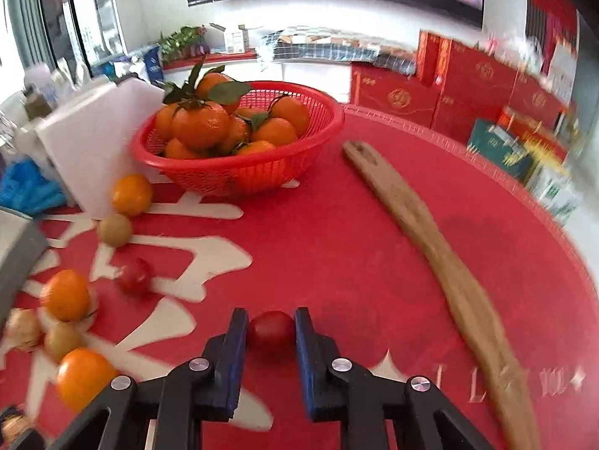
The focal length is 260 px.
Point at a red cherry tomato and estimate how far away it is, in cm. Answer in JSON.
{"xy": [272, 332], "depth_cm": 10.9}
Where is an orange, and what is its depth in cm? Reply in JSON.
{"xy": [83, 373], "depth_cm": 8.6}
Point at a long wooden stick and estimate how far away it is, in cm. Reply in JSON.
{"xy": [474, 313], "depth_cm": 11.2}
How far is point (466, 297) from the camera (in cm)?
11.8
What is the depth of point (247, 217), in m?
0.18
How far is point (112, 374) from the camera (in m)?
0.10
